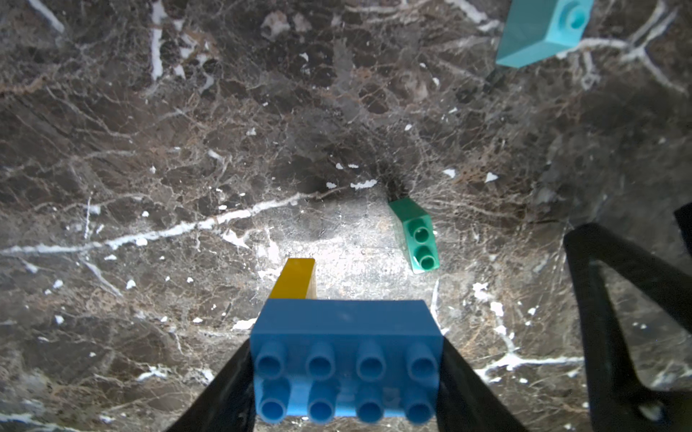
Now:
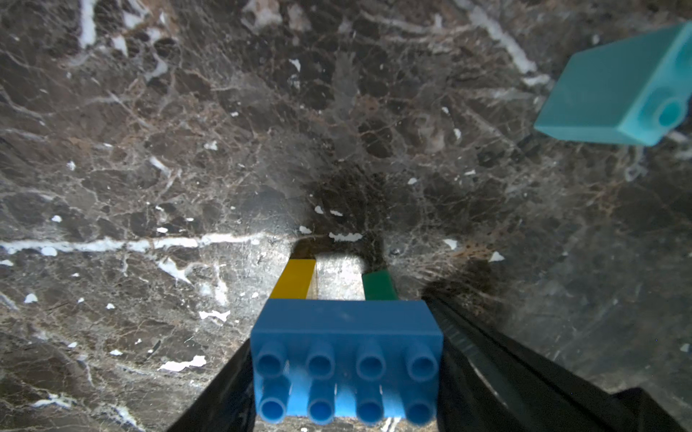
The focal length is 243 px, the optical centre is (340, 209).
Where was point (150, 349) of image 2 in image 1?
[224, 312]
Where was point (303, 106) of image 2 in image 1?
[315, 86]
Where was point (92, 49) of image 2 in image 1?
[161, 79]
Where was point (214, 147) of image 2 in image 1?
[254, 133]
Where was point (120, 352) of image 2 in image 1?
[201, 319]
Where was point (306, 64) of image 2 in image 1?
[312, 55]
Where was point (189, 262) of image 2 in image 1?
[245, 230]
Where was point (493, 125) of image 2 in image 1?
[463, 68]
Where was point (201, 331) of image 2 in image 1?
[261, 288]
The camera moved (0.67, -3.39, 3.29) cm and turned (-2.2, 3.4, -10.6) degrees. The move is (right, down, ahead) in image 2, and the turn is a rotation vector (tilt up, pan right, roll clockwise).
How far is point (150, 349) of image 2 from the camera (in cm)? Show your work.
Same point in image 1: (224, 312)
Lens distortion: small, but non-square pixels can throw off triangulation
Estimated depth ≈ 15.5 cm
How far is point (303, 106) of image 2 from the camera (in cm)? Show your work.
Same point in image 1: (315, 86)
Lens distortion: small, but non-square pixels can throw off triangulation
Estimated depth ≈ 11.3 cm
